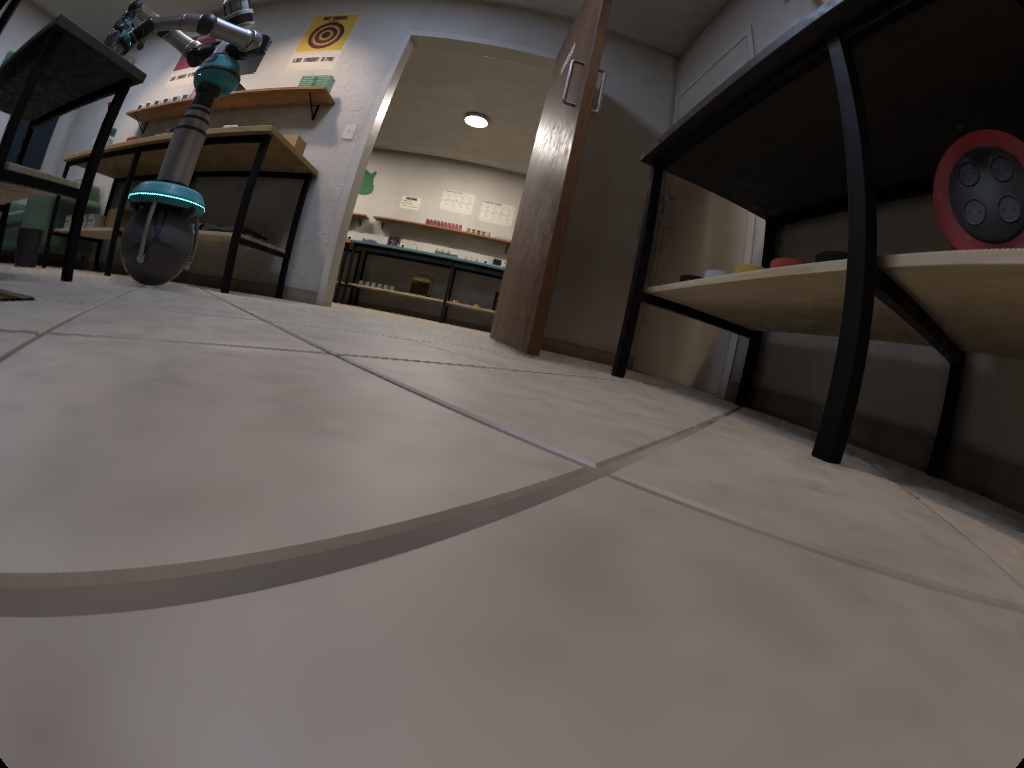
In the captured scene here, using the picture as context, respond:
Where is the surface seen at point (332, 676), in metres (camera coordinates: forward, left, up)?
(0.045, 0.029, -0.048)

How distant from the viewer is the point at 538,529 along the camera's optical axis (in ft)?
0.381

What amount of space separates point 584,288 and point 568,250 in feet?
0.829

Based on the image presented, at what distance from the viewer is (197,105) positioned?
0.864 m

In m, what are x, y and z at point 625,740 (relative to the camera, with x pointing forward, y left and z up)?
(0.041, -0.019, -0.059)

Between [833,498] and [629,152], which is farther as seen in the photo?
[629,152]

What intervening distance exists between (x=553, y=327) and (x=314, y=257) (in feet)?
5.051

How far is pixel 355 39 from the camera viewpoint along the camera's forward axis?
5.846 feet

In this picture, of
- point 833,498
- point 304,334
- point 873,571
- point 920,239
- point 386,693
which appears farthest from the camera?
point 920,239

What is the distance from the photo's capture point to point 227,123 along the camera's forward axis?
1767 mm

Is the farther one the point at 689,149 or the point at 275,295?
the point at 275,295

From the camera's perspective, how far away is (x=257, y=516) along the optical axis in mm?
81

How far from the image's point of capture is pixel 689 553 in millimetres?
113

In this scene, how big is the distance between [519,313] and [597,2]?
1.451 meters

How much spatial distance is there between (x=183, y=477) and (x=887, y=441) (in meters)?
1.191

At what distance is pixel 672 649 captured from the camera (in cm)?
6.6

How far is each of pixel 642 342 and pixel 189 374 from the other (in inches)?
91.34

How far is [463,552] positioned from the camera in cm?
9.4

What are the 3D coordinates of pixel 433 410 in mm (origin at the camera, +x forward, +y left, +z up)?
(241, 50, -17)

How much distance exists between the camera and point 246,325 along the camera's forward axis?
0.451 metres

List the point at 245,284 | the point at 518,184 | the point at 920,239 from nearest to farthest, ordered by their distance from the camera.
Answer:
the point at 920,239
the point at 245,284
the point at 518,184

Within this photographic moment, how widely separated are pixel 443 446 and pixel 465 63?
3.988 meters

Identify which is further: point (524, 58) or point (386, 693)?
point (524, 58)
